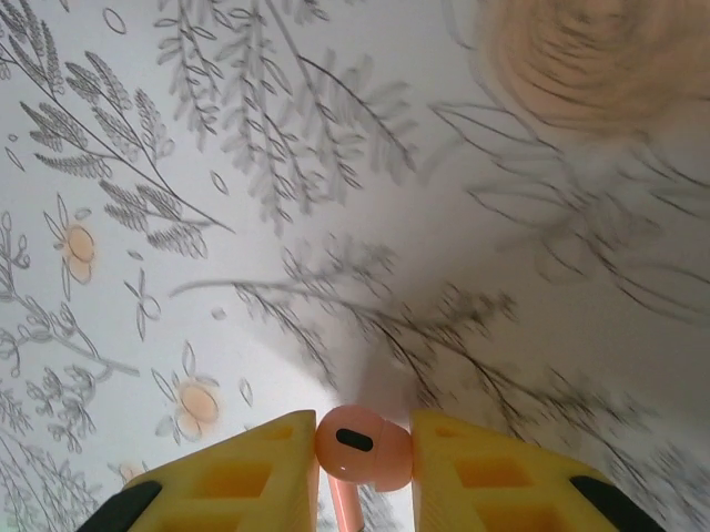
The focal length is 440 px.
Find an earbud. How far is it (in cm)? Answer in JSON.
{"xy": [361, 448], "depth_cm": 8.5}
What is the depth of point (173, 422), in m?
0.129
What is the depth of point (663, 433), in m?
0.080
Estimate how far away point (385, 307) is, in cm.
9.5
